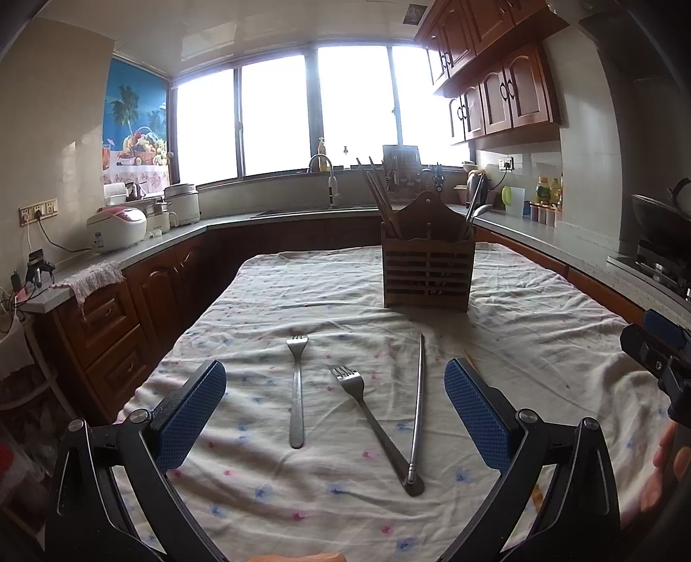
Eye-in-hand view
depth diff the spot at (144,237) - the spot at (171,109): -60.4 centimeters
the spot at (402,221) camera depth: 43.3 centimeters
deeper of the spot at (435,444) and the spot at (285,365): the spot at (285,365)
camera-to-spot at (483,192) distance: 131.7 centimeters
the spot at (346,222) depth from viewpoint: 141.6 centimeters
